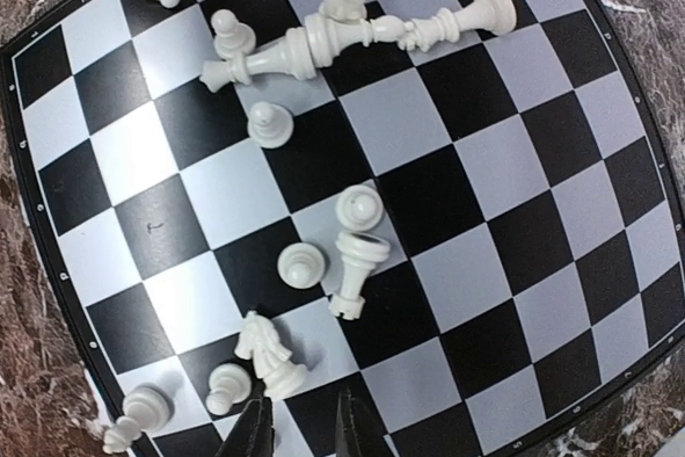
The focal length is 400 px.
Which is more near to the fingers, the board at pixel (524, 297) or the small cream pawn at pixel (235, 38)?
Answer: The board
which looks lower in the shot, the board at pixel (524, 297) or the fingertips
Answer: The fingertips
